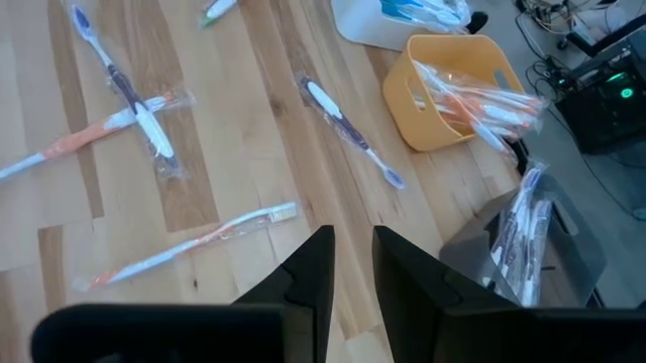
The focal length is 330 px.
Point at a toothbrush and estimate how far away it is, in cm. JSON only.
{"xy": [339, 121], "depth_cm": 41.0}
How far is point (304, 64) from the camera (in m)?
0.42
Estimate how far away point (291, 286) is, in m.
0.06
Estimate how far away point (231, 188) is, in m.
0.33
